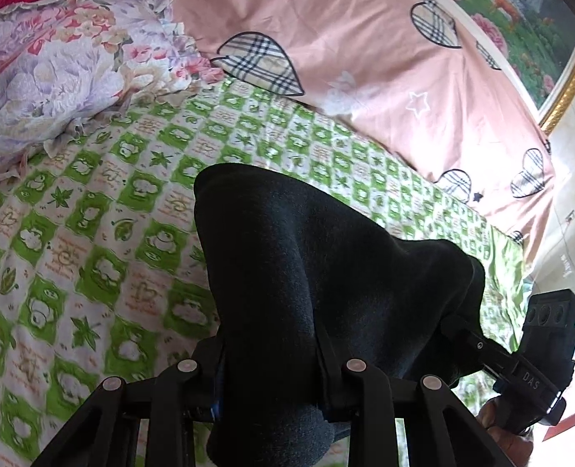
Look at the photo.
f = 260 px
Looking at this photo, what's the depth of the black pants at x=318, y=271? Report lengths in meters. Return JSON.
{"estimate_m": 0.128}
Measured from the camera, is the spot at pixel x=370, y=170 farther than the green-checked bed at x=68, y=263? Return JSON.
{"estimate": true}
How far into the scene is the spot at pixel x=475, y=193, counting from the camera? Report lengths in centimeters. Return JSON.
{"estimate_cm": 58.4}
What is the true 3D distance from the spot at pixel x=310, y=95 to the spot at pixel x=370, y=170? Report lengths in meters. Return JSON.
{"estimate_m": 0.174}
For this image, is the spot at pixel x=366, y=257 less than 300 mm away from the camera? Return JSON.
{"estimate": true}
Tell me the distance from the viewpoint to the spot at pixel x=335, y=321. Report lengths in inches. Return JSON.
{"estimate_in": 4.8}
